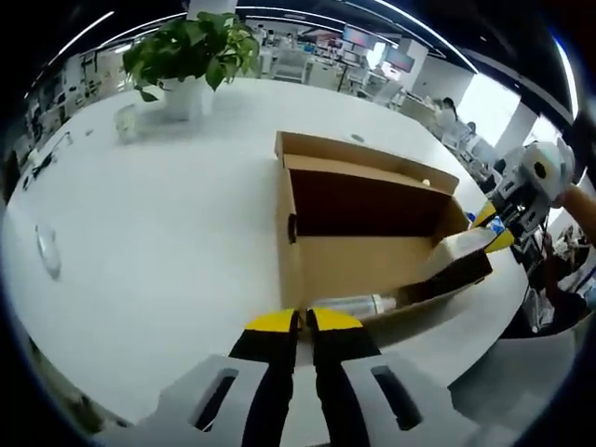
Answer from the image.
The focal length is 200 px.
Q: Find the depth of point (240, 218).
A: 257 millimeters
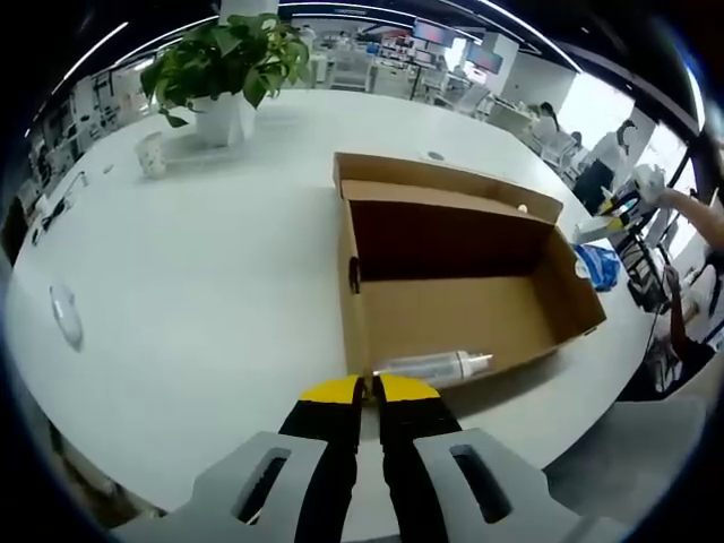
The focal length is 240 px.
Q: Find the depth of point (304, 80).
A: 398 millimeters
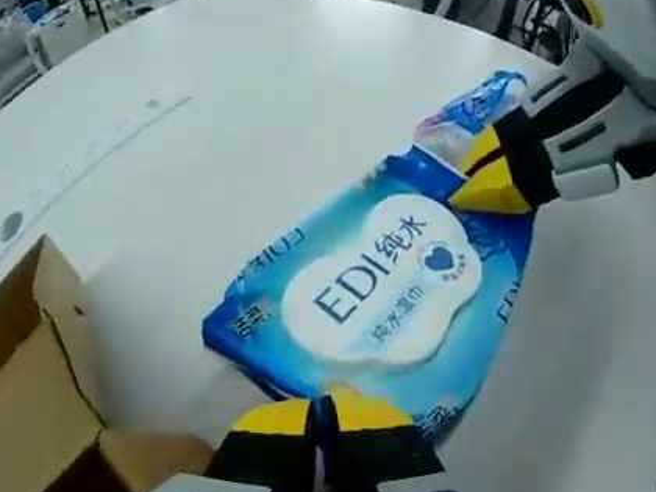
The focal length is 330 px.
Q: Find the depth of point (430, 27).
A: 426 millimeters
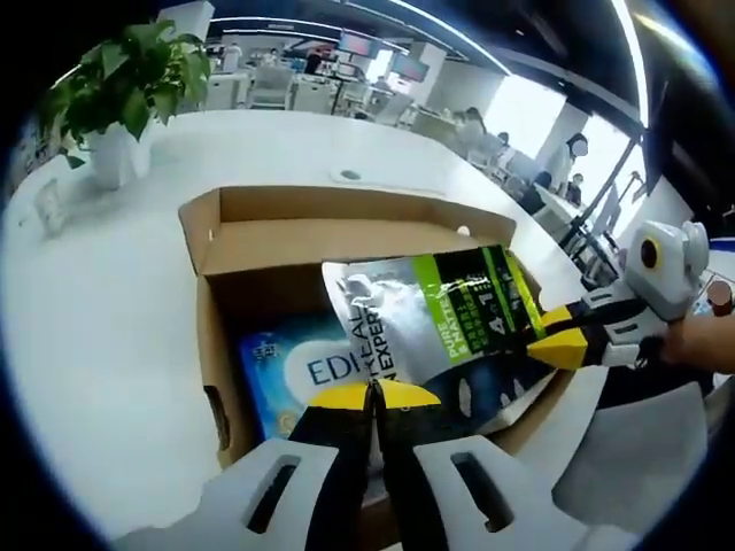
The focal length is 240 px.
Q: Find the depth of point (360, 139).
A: 662 millimeters
